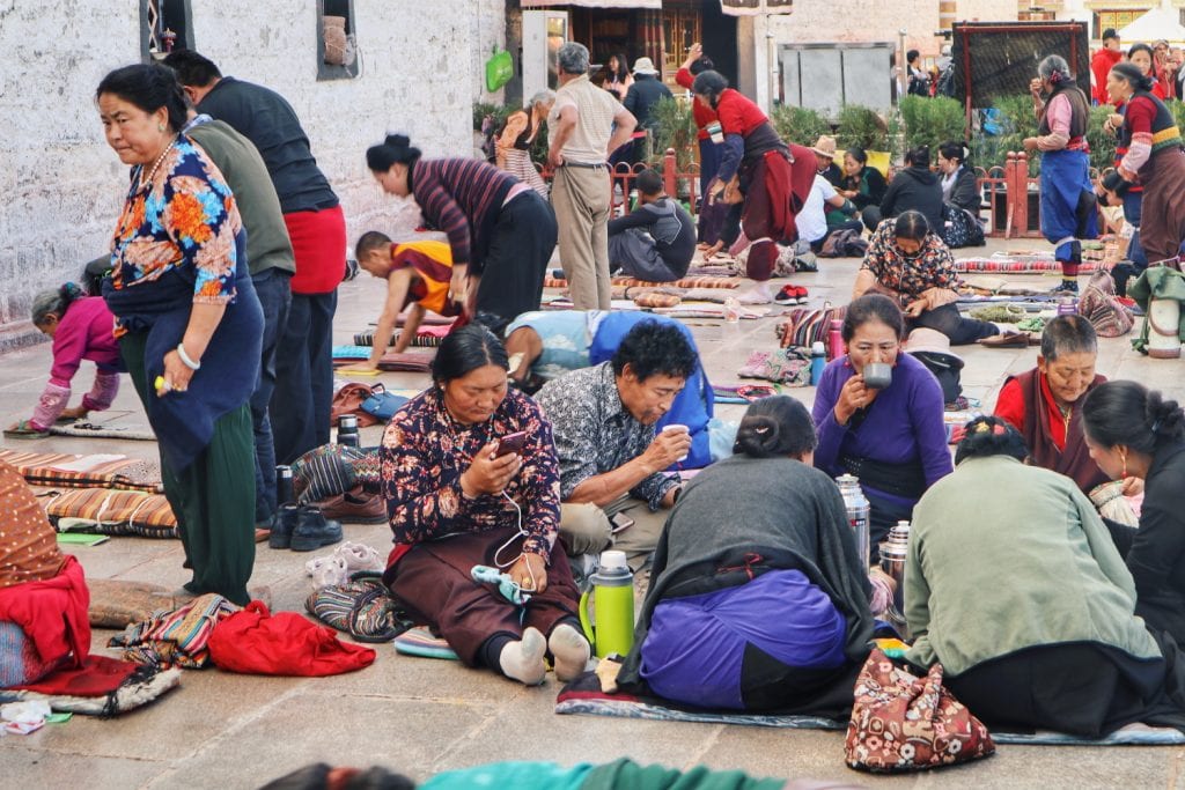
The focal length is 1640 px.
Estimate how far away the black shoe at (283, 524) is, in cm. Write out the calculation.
Opposite edges: (287, 505), (279, 549)
Actual span across the line of sight ≈ 16.6 cm
Apparent span = sqrt((287 - 279)^2 + (549 - 505)^2) = 45 px
Distance = focal length * actual span / apparent span = 1640 * 16.6 / 45 = 605.0 cm
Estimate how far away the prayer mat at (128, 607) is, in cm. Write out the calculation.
Opposite edges: (90, 599), (179, 603)
Actual span across the line of sight ≈ 28.1 cm
Apparent span = sqrt((179 - 90)^2 + (603 - 599)^2) = 89 px
Distance = focal length * actual span / apparent span = 1640 * 28.1 / 89 = 517.8 cm
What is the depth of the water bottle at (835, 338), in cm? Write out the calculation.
Opposite edges: (833, 319), (837, 357)
Actual span across the line of sight ≈ 21.0 cm
Apparent span = sqrt((837 - 833)^2 + (357 - 319)^2) = 38 px
Distance = focal length * actual span / apparent span = 1640 * 21.0 / 38 = 906.3 cm
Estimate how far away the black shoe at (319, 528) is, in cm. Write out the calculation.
Opposite edges: (292, 531), (343, 531)
Actual span across the line of sight ≈ 18.8 cm
Apparent span = 343 - 292 = 51 px
Distance = focal length * actual span / apparent span = 1640 * 18.8 / 51 = 604.5 cm
